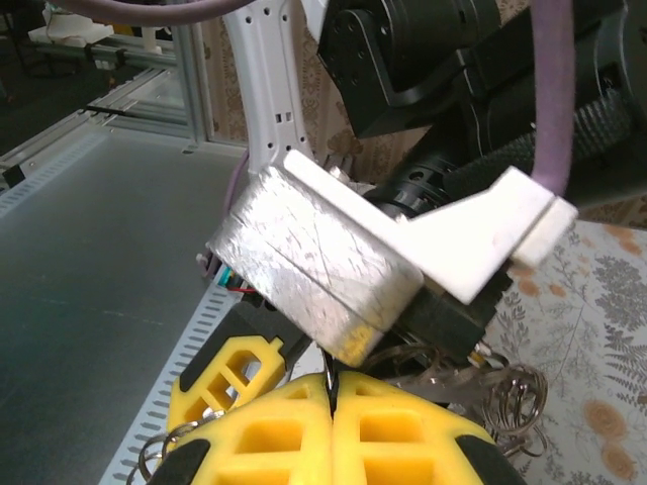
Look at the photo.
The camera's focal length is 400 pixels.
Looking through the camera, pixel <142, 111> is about 84.2 centimetres away.
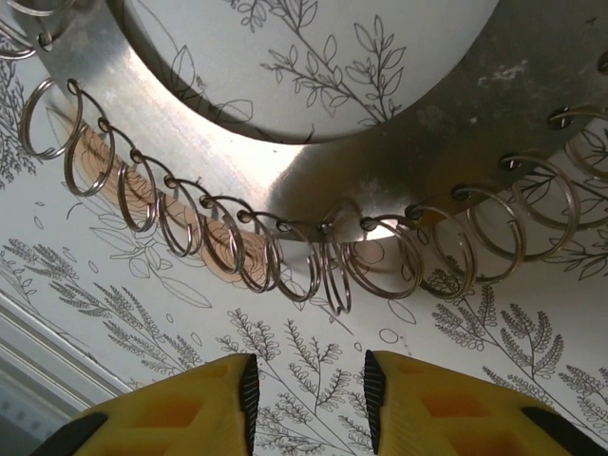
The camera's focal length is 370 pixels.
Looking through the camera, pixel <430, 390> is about 7.0 centimetres away.
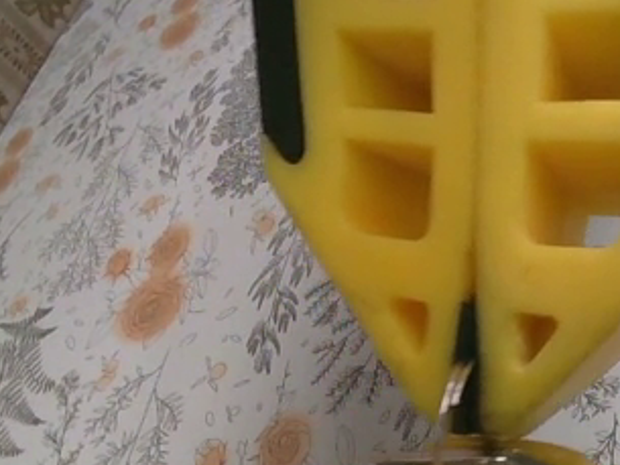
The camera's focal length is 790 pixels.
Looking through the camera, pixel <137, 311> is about 45.1 centimetres away.
